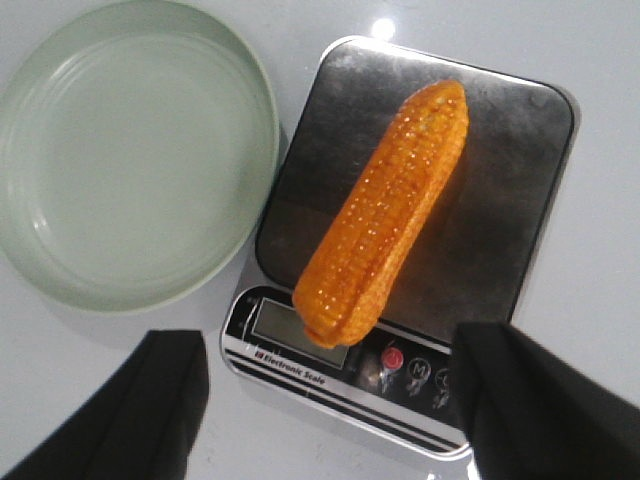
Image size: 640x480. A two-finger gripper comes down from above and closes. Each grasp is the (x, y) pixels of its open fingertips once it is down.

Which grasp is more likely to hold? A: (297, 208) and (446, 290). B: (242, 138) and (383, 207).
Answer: A

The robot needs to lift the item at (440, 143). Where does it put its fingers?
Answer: [[336, 189], [439, 245]]

